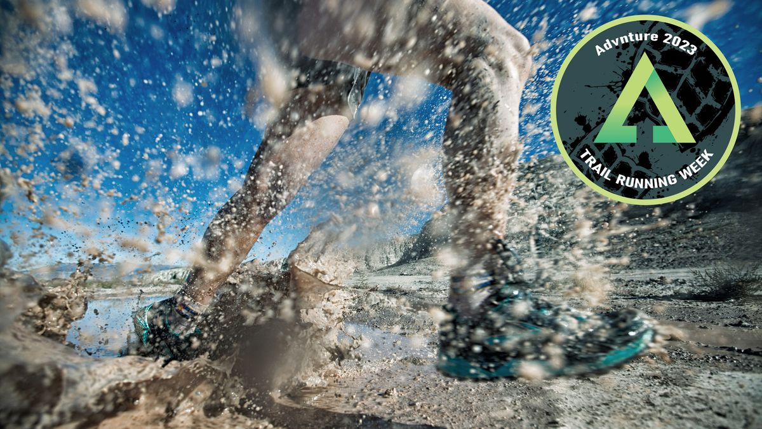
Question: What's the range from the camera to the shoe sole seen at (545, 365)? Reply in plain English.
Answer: Estimated at 46.1 cm.

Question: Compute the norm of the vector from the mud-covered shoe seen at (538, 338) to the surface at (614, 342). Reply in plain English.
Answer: Approximately 9.5 cm.

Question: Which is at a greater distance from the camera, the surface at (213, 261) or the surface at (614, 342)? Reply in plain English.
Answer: The surface at (213, 261) is more distant.

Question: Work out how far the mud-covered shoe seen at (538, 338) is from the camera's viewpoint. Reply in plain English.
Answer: I'd estimate 48.5 cm.

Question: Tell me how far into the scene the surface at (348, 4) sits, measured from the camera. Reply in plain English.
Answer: 62.9 cm.

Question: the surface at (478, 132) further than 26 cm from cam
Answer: Yes

